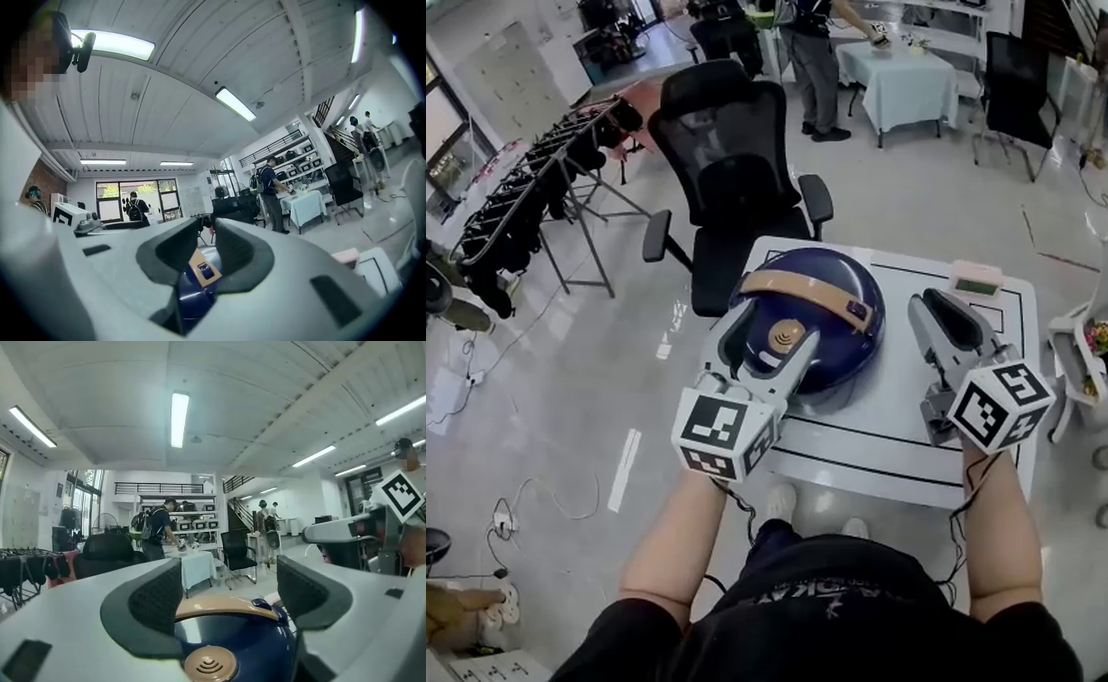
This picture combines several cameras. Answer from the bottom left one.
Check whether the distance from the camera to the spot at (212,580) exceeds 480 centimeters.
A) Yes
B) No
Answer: B)
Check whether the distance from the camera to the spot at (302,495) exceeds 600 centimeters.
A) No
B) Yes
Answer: A)
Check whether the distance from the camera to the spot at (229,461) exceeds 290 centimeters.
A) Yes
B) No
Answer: A)
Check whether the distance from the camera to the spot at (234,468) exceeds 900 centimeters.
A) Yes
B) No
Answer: B)
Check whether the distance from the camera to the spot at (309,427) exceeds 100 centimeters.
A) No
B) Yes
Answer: B)
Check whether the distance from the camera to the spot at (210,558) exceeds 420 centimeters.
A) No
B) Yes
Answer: A)
